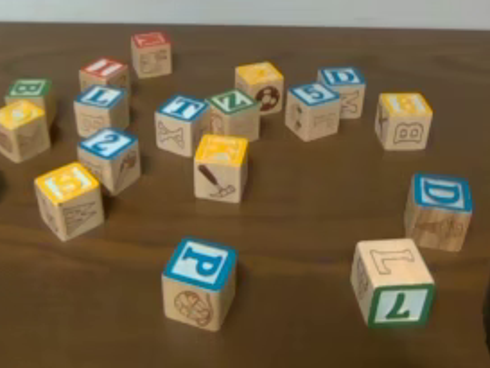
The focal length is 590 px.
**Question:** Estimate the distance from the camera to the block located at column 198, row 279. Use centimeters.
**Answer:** 28 centimetres

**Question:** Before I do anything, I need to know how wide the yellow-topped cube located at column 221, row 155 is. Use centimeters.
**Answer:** 3 centimetres

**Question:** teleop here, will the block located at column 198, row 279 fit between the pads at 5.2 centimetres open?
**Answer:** yes

